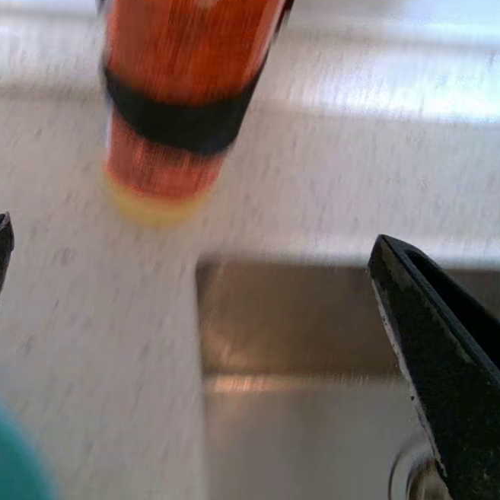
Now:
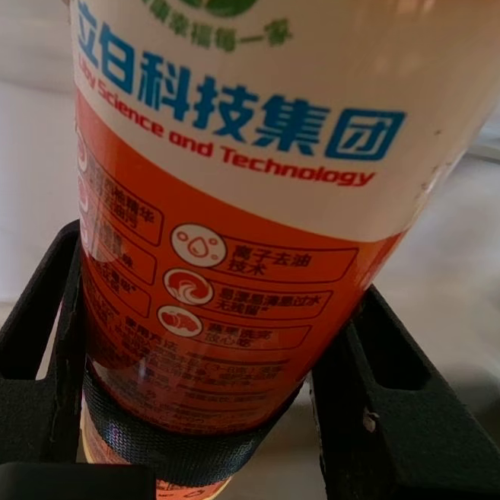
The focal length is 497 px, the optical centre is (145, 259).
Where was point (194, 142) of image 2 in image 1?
moved
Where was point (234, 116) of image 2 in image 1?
moved
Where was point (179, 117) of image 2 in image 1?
moved
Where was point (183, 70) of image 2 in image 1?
moved
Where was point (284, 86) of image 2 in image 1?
moved
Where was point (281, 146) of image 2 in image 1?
moved
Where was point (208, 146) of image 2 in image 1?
moved
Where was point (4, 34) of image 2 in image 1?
out of view
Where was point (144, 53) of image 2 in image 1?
moved
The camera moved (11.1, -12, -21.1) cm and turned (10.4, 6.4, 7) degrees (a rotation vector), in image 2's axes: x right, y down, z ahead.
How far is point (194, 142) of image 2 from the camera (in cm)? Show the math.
In image 1: it moved, so can't triangulate
Depth by eye ≈ 4.9 cm
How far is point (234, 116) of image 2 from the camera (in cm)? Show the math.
In image 1: it moved, so can't triangulate
Depth by eye ≈ 4.6 cm
